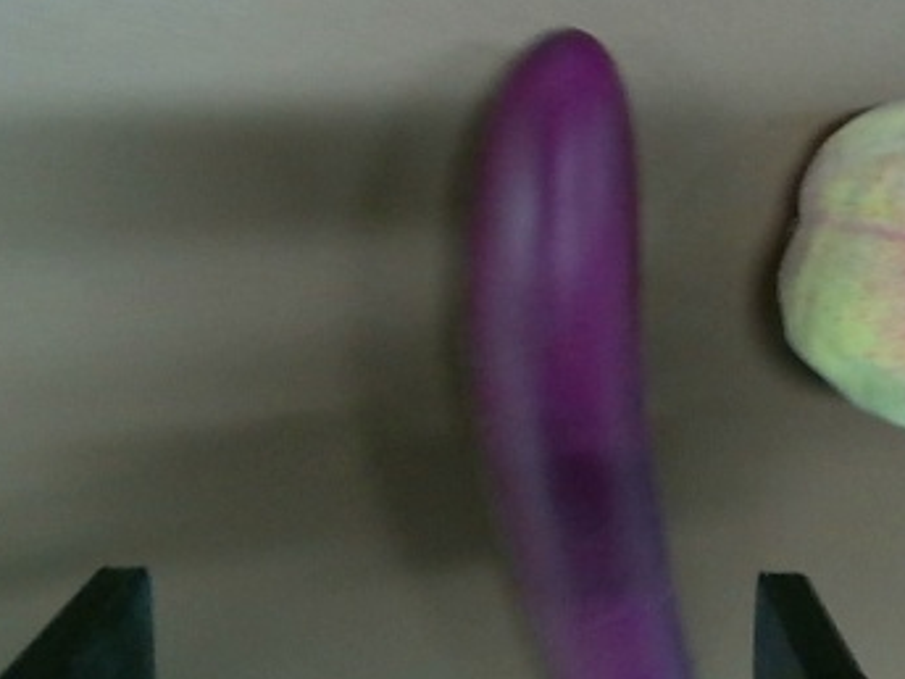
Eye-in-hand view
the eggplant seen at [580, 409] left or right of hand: right
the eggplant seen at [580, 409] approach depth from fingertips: 6.9 cm
